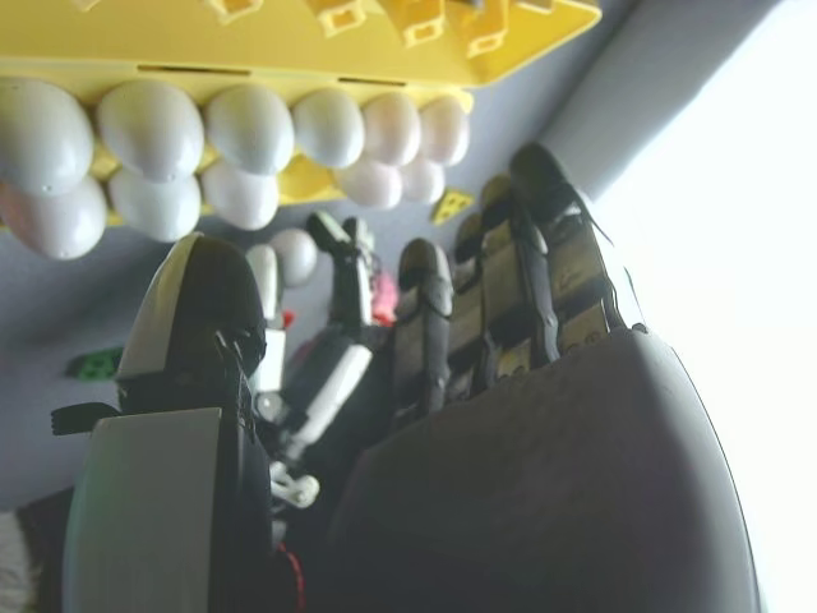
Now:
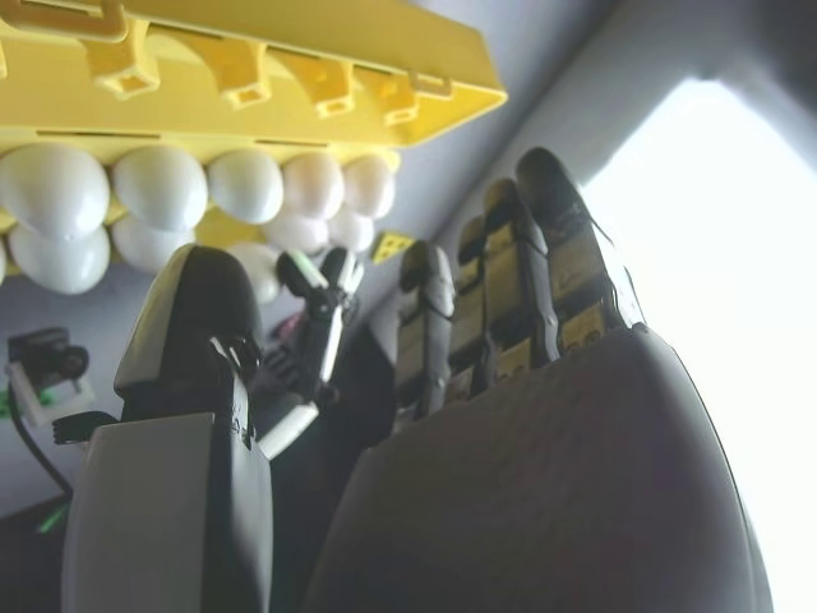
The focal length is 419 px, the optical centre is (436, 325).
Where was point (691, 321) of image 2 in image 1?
[786, 267]
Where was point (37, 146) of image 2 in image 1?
[138, 82]
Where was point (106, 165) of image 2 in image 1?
[200, 105]
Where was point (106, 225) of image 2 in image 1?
[197, 173]
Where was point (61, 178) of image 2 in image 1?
[161, 116]
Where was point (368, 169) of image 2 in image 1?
[443, 111]
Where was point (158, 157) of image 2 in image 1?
[249, 96]
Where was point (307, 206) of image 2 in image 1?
[385, 151]
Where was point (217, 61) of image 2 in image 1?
out of view
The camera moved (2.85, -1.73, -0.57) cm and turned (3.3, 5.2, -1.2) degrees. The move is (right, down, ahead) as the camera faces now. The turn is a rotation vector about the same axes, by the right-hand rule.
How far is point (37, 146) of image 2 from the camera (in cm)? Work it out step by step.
Match in image 1: (138, 82)
Lens distortion: too large to triangulate
Estimated depth ≈ 16.5 cm
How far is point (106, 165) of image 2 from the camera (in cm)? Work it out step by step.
Match in image 1: (200, 105)
Lens distortion: small
With the camera's turn undone = (200, 105) rotated by (-3.3, -5.2, 1.2) degrees = (160, 118)
Disparity in x = 160 - 106 = 54 px
Pixels from centre = 160 - 436 = -276 px
Depth = (focal length · move right - pixels from centre · move ahead) / disparity = (419 · 2.85 - (-276) · (-0.57)) / 54 = (1194.15 - 157.32) / 54 = 1036.83 / 54 = 19.2 cm
